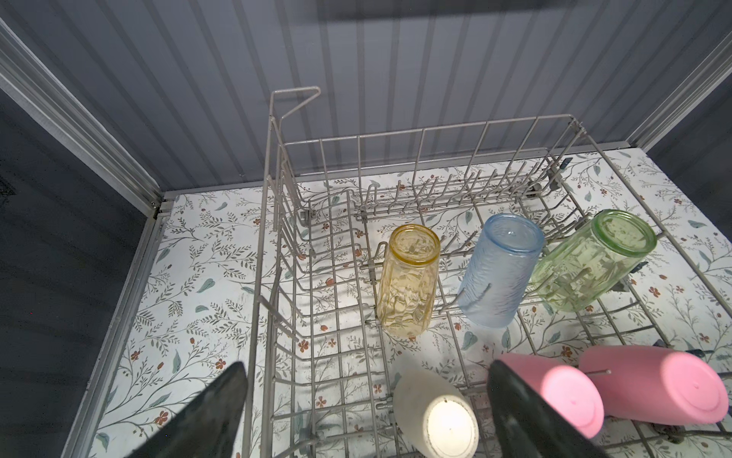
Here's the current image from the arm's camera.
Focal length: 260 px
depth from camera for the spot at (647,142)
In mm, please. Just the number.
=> 635
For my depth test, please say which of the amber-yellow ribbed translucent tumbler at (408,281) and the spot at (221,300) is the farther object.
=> spot at (221,300)
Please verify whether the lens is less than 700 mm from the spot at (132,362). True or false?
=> true
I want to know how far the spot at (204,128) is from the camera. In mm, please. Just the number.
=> 498
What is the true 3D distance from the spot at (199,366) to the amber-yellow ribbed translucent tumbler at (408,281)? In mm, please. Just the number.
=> 349
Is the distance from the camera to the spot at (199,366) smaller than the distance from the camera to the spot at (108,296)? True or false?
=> true
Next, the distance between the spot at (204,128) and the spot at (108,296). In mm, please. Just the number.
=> 345
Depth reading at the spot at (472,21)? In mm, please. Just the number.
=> 406
